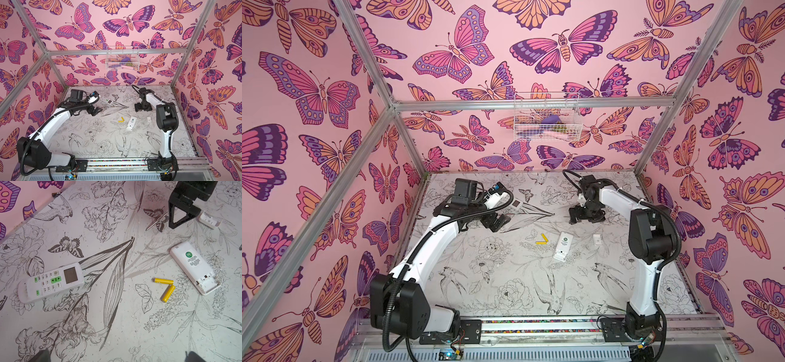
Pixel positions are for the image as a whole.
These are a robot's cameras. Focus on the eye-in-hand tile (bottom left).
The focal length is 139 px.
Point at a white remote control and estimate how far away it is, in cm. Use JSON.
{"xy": [194, 267], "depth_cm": 32.5}
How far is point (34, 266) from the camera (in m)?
0.354
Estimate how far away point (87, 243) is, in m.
0.376
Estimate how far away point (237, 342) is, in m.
0.283
